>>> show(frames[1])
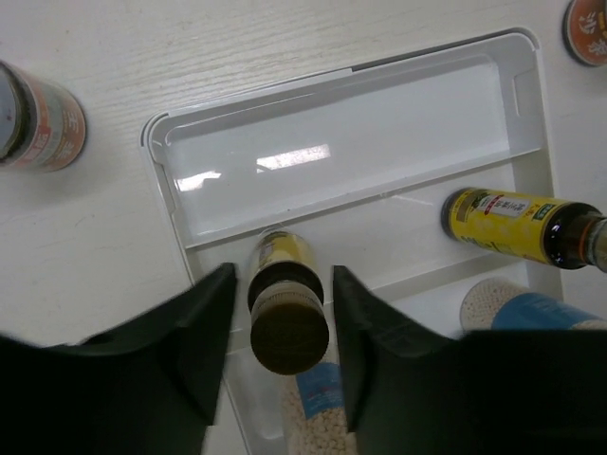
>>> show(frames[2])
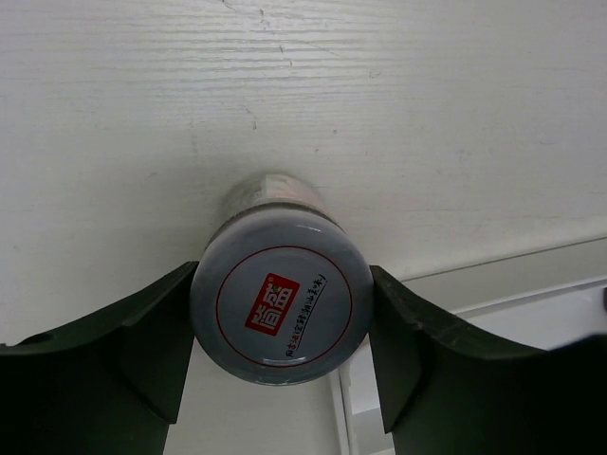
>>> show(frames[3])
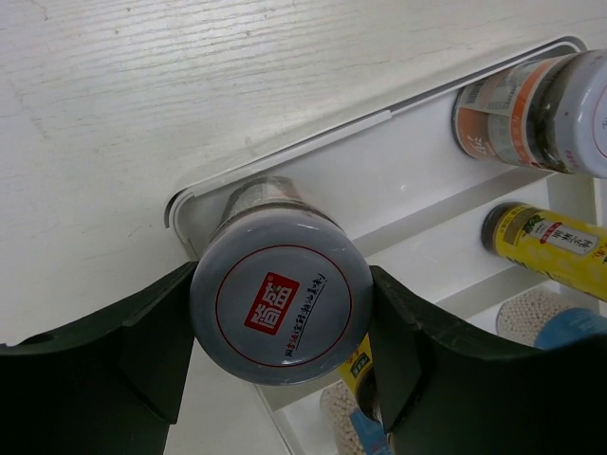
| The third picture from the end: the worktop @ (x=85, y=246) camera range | 27.2 cm |
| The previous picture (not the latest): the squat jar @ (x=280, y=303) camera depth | 12.1 cm |
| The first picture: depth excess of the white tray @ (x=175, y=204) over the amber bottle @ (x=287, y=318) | 13.1 cm |
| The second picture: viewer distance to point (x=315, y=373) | 12.9 cm |
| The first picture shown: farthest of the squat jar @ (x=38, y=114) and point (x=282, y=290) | the squat jar @ (x=38, y=114) |
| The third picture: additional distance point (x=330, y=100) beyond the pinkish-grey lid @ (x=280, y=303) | 12.3 cm |
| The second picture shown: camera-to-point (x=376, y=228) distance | 22.2 cm |
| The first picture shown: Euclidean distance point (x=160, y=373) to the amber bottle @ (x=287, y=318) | 6.0 cm |
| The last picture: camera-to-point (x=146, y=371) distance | 9.3 cm |
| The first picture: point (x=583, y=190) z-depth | 31.6 cm |
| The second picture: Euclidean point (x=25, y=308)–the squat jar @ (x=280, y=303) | 17.1 cm |
